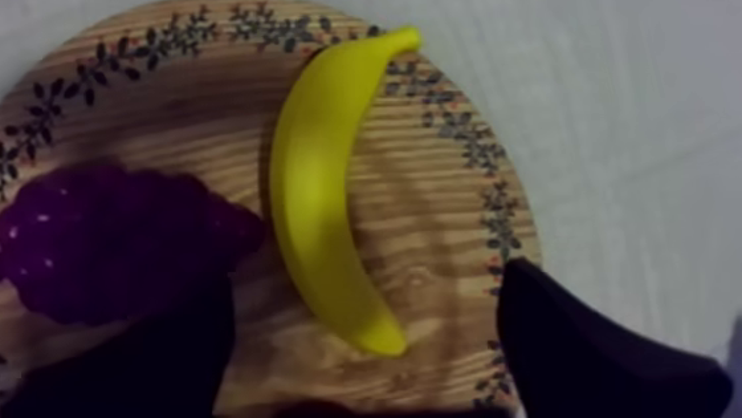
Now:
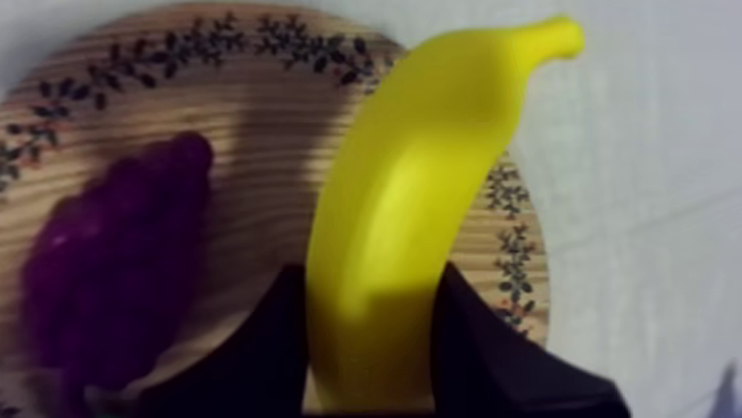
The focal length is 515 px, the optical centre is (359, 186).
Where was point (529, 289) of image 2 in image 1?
[518, 245]
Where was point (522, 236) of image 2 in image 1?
[504, 193]
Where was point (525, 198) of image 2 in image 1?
[501, 155]
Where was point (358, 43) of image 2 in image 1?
[323, 22]
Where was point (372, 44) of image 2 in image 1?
[337, 22]
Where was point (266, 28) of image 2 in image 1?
[238, 16]
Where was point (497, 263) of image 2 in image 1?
[482, 220]
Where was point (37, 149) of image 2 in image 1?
[33, 147]
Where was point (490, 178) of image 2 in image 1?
[464, 137]
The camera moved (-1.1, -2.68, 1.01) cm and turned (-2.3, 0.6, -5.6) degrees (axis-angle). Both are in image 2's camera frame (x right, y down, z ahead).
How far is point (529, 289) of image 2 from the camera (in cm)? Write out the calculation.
Same point in image 1: (518, 245)
Lens distortion: too large to triangulate
Depth ≈ 26.5 cm
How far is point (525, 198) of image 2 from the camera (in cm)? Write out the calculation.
Same point in image 1: (501, 155)
Lens distortion: small
Without the rotation = (501, 155) rotated by (2.3, -0.6, 5.6) degrees = (499, 148)
Shift in y = 148 − 198 = -50 px
Pixels from centre = 148 − 186 = -38 px
Depth = (focal length × move down − pixels from centre × move ahead) / shift = (515 × (-2.68) − (-38) × 1.01) / (-50) = (-1380.2 − (-38.38)) / (-50) = -1341.82 / (-50) = 26.8 cm
